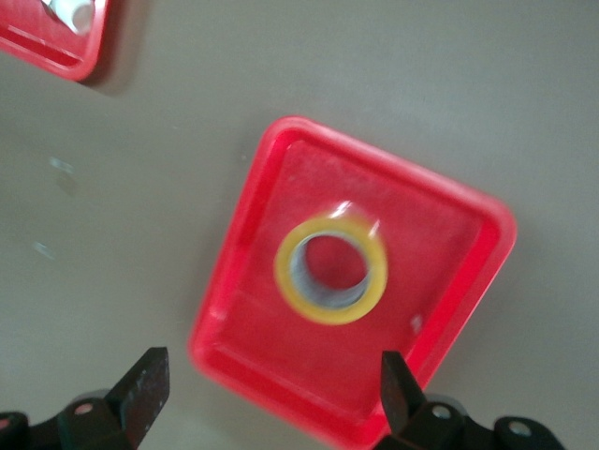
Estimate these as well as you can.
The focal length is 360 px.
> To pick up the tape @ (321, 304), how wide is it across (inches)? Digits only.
4.4
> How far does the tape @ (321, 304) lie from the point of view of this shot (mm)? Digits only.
380
